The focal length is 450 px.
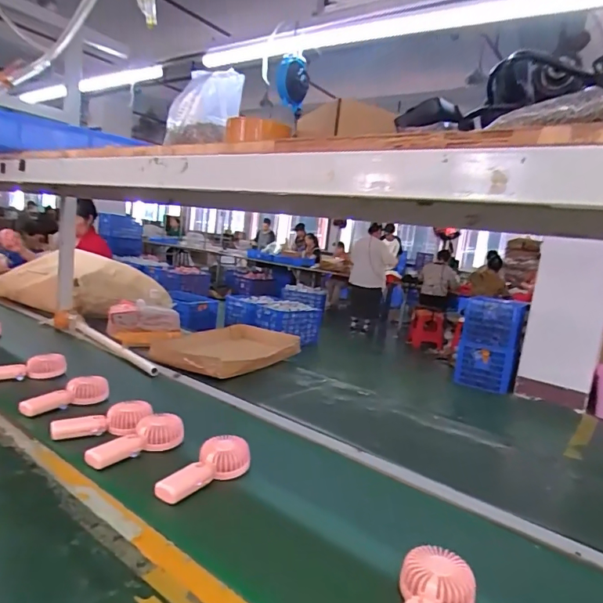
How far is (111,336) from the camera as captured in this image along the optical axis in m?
1.449

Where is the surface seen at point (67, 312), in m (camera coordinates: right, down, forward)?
(-0.792, 0.039, 1.536)

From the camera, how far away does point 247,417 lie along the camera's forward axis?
106.0cm

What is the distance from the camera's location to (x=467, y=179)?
0.359m

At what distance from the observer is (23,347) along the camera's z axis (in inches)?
61.25

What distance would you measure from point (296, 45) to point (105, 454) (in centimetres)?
105.3

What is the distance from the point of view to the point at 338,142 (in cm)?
42.9

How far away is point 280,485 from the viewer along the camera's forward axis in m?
0.794

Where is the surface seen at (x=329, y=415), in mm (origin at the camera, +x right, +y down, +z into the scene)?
(72, 293, 1155)

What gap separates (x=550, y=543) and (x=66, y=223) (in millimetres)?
1685

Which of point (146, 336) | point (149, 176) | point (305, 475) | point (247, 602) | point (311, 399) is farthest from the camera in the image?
point (146, 336)

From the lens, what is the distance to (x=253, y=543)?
645 mm

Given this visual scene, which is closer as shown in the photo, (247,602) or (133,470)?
(247,602)

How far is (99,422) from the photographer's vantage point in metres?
0.883

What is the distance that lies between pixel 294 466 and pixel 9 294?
1.539 meters

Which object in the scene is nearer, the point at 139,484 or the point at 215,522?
the point at 215,522

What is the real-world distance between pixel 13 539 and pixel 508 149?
0.731m

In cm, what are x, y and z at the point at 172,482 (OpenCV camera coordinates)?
(-20.4, 28.8, 71.4)

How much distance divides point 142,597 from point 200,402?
2.076 feet

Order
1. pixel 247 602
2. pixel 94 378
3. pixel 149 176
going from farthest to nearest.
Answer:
pixel 94 378
pixel 149 176
pixel 247 602

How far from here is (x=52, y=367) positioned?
1.126 metres

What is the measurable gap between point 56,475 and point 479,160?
2.463ft

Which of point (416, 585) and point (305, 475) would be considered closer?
point (416, 585)
